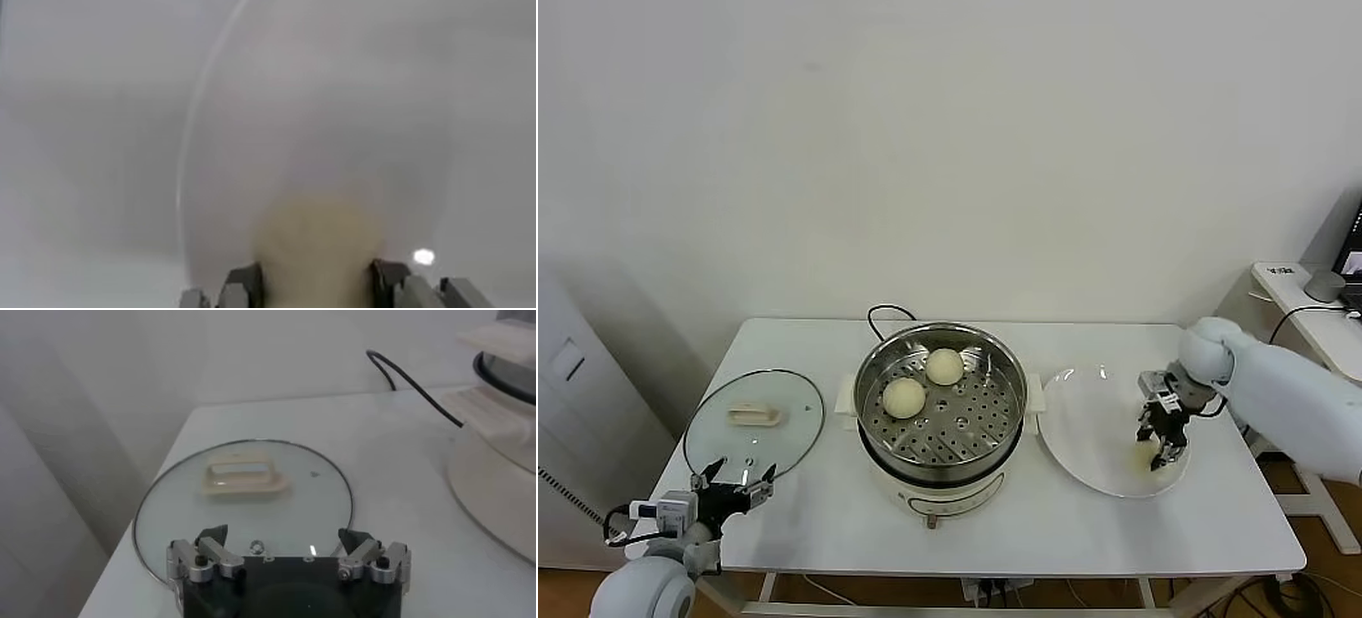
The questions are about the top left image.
Along the viewing direction, how far away is the surface at (361, 171)? Answer: roughly 10 inches
Along the viewing direction, how far away is the baozi seen at (320, 230)? Answer: roughly 9 inches
Along the viewing direction, how far away is the surface at (137, 142)? Answer: roughly 10 inches
Along the viewing direction, how far away is the surface at (195, 36)? Answer: roughly 10 inches
Along the viewing direction, how far away is the surface at (427, 77)? Answer: roughly 10 inches
Along the viewing direction, how far away is the surface at (329, 224)? Answer: roughly 9 inches
Q: distance between the baozi seen at (320, 230) and the surface at (195, 36)? Answer: roughly 5 inches
What's the camera's distance to the surface at (118, 114)? Answer: roughly 10 inches
